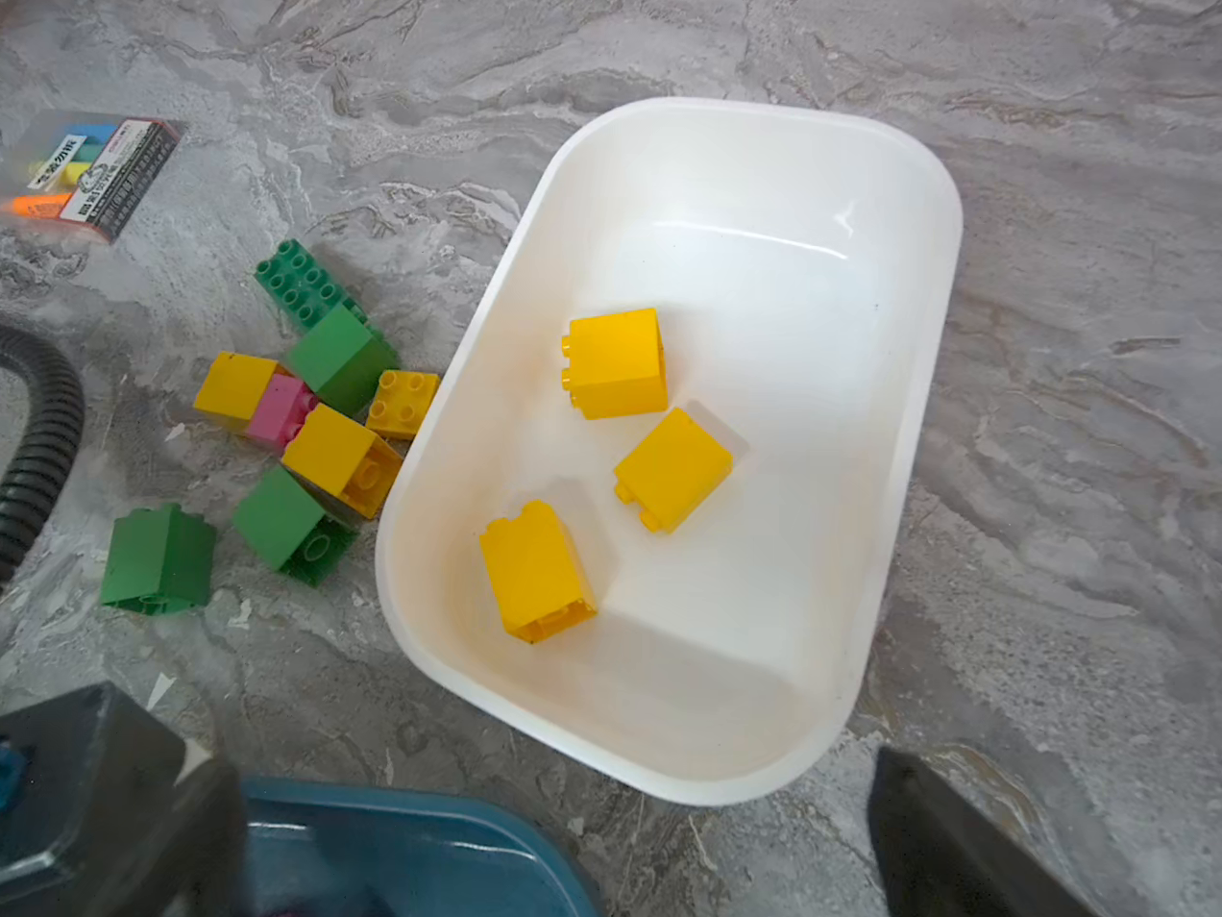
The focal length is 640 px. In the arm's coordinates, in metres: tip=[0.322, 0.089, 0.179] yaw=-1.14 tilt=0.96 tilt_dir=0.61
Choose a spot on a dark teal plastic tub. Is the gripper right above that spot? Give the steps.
Dark teal plastic tub: at (456, 881)
Where the gripper would land: (631, 782)
Offset right in the image ≈ -0.076 m
Offset up in the image ≈ -0.030 m
Image right, in the arm's axes = (cos(yaw), sin(yaw)) = (cos(-1.14), sin(-1.14)) = (0.418, -0.909)
Image up, in the arm's axes = (-sin(yaw), cos(yaw)) = (0.909, 0.418)
Move = offset right · image right + offset up · image up = -0.076 · (0.418, -0.909) + (-0.030) · (0.909, 0.418) = (-0.059, 0.057) m
New position = tip + move = (0.322, 0.089) + (-0.059, 0.057) = (0.263, 0.146) m
Length of the move = √((-0.059)² + 0.057²) = 0.082 m
Lined up (within 0.02 m)? 0.082 ≥ 0.02, so no
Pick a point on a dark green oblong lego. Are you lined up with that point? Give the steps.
Dark green oblong lego: at (290, 273)
Where the gripper would land: (631, 782)
Offset right in the image ≈ -0.184 m
Offset up in the image ≈ 0.241 m
Image right, in the arm's axes = (cos(yaw), sin(yaw)) = (cos(-1.14), sin(-1.14)) = (0.418, -0.909)
Image up, in the arm's axes = (-sin(yaw), cos(yaw)) = (0.909, 0.418)
Move = offset right · image right + offset up · image up = -0.184 · (0.418, -0.909) + 0.241 · (0.909, 0.418) = (0.142, 0.268) m
New position = tip + move = (0.322, 0.089) + (0.142, 0.268) = (0.464, 0.357) m
Length of the move = √(0.142² + 0.268²) = 0.303 m
Lined up (within 0.02 m)? 0.303 ≥ 0.02, so no
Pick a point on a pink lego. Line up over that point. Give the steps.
Pink lego: at (283, 405)
Where the gripper would land: (631, 782)
Offset right in the image ≈ -0.164 m
Offset up in the image ≈ 0.153 m
Image right, in the arm's axes = (cos(yaw), sin(yaw)) = (cos(-1.14), sin(-1.14)) = (0.418, -0.909)
Image up, in the arm's axes = (-sin(yaw), cos(yaw)) = (0.909, 0.418)
Move = offset right · image right + offset up · image up = -0.164 · (0.418, -0.909) + 0.153 · (0.909, 0.418) = (0.071, 0.213) m
New position = tip + move = (0.322, 0.089) + (0.071, 0.213) = (0.393, 0.302) m
Length of the move = √(0.071² + 0.213²) = 0.225 m
Lined up before the move (within 0.02 m)? 0.225 ≥ 0.02, so no
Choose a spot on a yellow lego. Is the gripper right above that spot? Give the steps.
Yellow lego: at (533, 569)
Where the gripper would land: (631, 782)
Offset right in the image ≈ -0.038 m
Offset up in the image ≈ 0.068 m
Image right, in the arm's axes = (cos(yaw), sin(yaw)) = (cos(-1.14), sin(-1.14)) = (0.418, -0.909)
Image up, in the arm's axes = (-sin(yaw), cos(yaw)) = (0.909, 0.418)
Move = offset right · image right + offset up · image up = -0.038 · (0.418, -0.909) + 0.068 · (0.909, 0.418) = (0.046, 0.063) m
New position = tip + move = (0.322, 0.089) + (0.046, 0.063) = (0.368, 0.152) m
Length of the move = √(0.046² + 0.063²) = 0.078 m
Lined up (within 0.02 m)? 0.078 ≥ 0.02, so no
